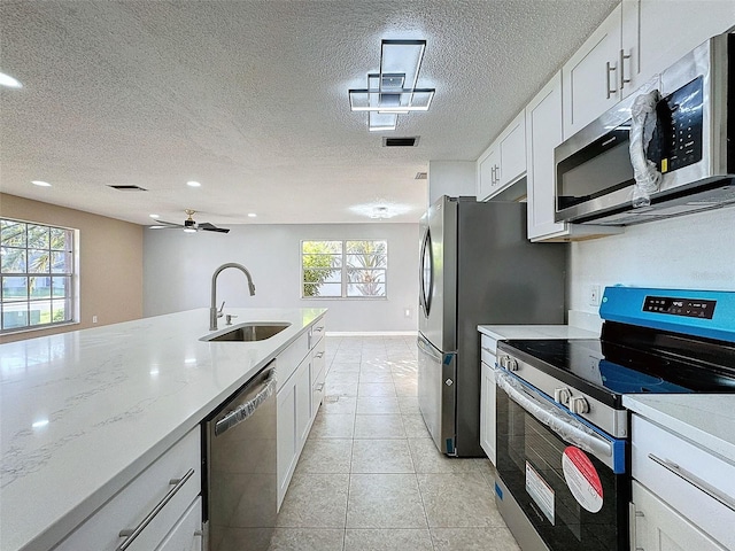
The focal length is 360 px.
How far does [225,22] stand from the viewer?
5.14ft

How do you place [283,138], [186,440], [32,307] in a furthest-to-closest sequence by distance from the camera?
[32,307], [283,138], [186,440]

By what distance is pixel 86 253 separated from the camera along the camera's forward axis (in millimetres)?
6543

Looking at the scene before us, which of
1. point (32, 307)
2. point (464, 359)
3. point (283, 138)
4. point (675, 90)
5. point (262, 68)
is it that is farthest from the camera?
point (32, 307)

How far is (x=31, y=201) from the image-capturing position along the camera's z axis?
17.6 feet

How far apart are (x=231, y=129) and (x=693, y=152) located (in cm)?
268

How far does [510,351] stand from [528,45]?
4.80ft

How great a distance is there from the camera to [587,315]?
85.3 inches

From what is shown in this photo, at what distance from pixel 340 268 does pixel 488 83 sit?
614 cm

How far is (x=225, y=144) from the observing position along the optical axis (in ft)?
9.96

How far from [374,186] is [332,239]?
3554 mm

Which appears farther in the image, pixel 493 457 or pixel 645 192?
pixel 493 457

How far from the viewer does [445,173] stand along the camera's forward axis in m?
3.48

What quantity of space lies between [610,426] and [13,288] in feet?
23.8

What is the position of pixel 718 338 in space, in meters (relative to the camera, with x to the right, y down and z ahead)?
(1.18, 0.21, 1.22)

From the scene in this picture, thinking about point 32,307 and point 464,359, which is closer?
point 464,359

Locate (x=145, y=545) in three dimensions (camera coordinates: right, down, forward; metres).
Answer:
(-0.44, 0.53, 0.71)

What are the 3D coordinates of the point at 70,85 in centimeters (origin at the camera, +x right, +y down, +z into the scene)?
(-172, -110, 210)

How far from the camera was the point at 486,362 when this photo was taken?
2.25m

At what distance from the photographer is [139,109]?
2400 millimetres

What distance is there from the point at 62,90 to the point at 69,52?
0.50 meters

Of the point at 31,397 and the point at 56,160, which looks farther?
the point at 56,160

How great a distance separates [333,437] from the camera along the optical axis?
2754mm
